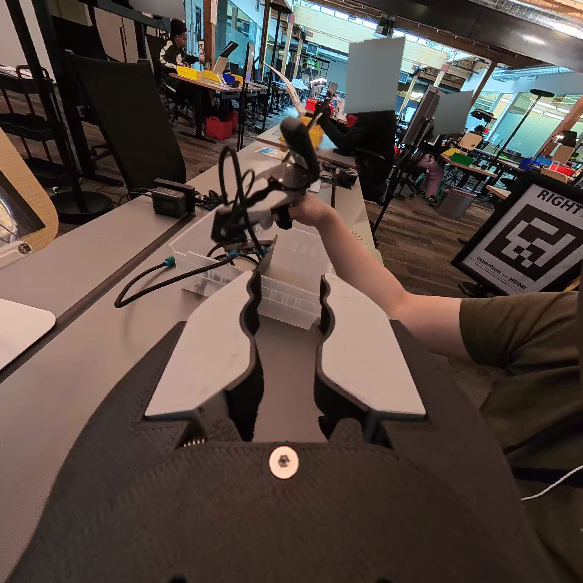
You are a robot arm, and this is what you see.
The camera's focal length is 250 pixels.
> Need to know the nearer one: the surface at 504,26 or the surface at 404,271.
the surface at 404,271
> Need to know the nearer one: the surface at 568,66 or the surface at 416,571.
the surface at 416,571
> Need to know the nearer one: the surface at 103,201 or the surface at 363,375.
the surface at 363,375
